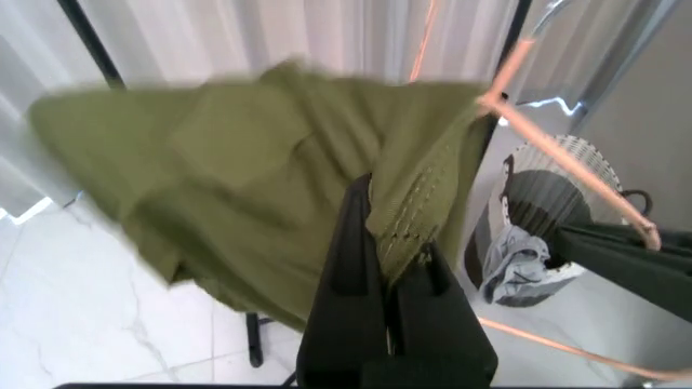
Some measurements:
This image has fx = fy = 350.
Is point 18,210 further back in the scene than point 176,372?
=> Yes
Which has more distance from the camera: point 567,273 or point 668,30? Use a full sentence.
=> In this photo, of point 668,30 and point 567,273, the more distant one is point 668,30.
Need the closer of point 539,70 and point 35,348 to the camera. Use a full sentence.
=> Comparing how far point 539,70 and point 35,348 are from the camera, the nearer is point 35,348.
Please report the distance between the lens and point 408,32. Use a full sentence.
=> The distance between the lens and point 408,32 is 1.34 m.
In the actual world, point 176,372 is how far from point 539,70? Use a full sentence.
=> The distance of point 176,372 from point 539,70 is about 2.00 m.
